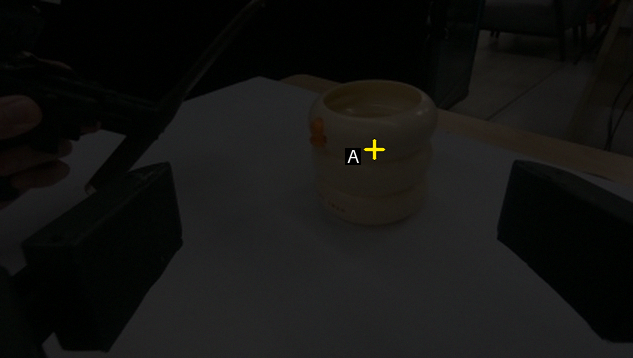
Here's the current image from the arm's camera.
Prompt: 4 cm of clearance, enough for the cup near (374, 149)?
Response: no

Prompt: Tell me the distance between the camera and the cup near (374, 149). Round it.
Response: 23 cm

